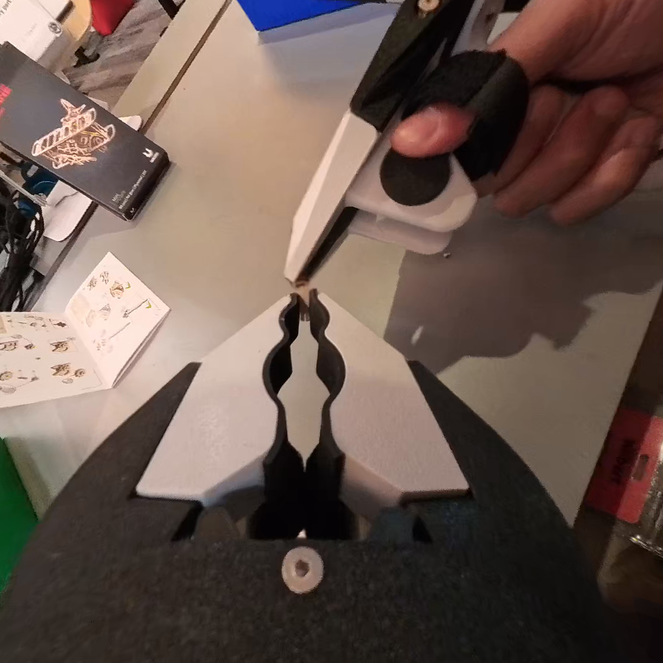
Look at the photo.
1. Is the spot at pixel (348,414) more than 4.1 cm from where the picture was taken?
Yes.
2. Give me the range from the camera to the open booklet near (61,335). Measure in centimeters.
Close to 34.2 cm.
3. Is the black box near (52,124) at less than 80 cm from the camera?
Yes.
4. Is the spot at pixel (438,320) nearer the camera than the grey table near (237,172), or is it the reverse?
The spot at pixel (438,320) is closer.
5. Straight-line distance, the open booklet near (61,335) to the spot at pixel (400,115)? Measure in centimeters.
Straight line: 38.9 cm.
